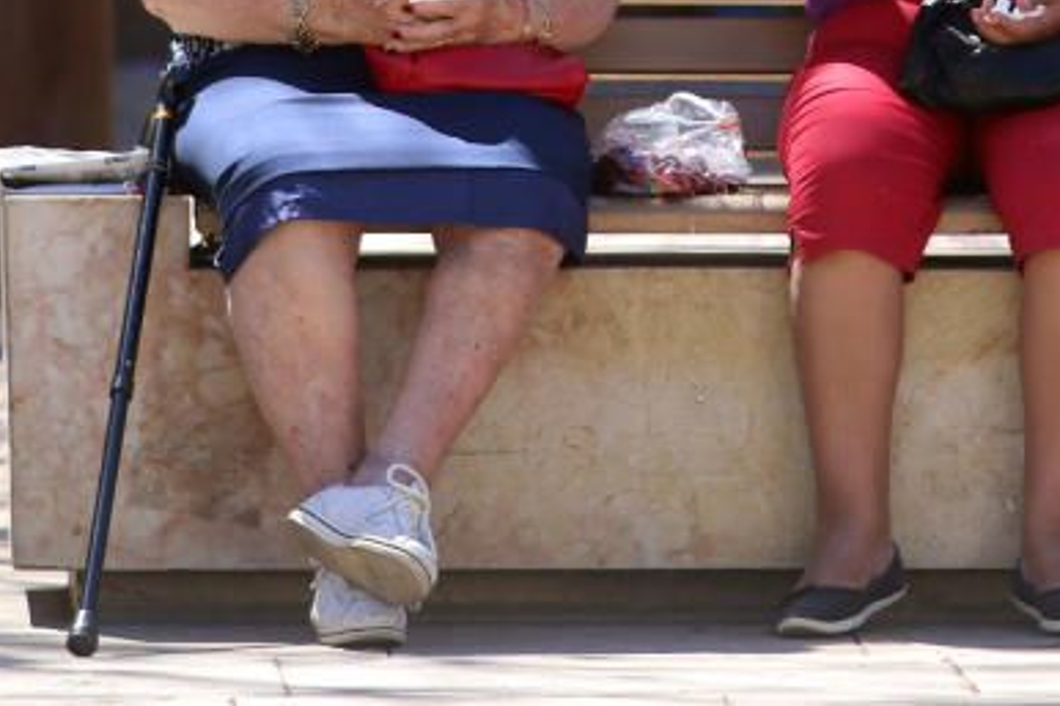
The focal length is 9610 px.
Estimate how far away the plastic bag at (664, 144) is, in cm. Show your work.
Edge pixels: (595, 144), (746, 144)
Real size ≈ 19.6 cm
Size in pixels = 746 − 595 = 151 px
Distance from the camera = focal length × real size / size in pixels = 9610 × 19.6 / 151 = 1247.4 cm
